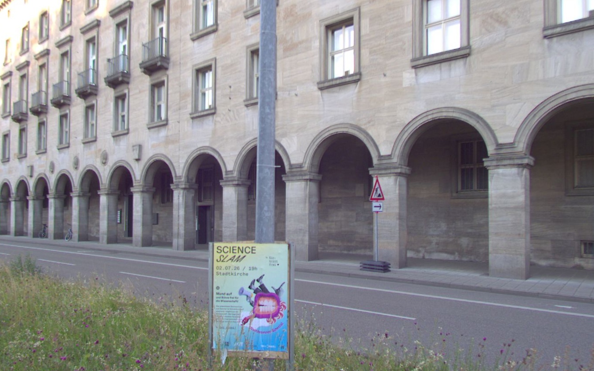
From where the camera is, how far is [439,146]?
698 inches

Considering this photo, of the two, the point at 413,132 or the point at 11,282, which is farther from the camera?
the point at 413,132

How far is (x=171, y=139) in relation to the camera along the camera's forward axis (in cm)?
2215

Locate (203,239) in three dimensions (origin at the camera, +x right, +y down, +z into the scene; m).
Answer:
(-5.65, 3.11, 25.71)

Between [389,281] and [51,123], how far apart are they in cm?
2800

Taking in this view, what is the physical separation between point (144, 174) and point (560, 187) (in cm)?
1878

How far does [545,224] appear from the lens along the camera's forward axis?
51.0ft

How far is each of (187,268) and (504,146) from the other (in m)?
10.7

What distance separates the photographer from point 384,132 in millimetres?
15355

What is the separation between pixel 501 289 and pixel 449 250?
5.93 meters

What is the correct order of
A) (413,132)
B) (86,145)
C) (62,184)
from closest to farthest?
(413,132), (86,145), (62,184)

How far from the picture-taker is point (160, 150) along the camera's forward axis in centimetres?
2263

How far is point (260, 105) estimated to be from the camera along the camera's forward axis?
370 centimetres

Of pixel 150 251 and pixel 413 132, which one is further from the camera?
pixel 150 251

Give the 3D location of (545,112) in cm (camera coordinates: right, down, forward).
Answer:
(662, -190, 1268)

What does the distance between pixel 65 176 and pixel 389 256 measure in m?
24.5

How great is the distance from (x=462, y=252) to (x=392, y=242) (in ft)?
12.0

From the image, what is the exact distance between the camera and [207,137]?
2052 cm

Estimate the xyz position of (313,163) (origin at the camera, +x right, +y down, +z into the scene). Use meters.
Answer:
(0.61, -0.81, 17.31)

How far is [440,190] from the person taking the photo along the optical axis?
17.6 metres

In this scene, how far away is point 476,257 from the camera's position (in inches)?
658

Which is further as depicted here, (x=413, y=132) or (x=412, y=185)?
(x=412, y=185)

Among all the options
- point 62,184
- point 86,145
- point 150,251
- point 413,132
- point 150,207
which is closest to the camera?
point 413,132
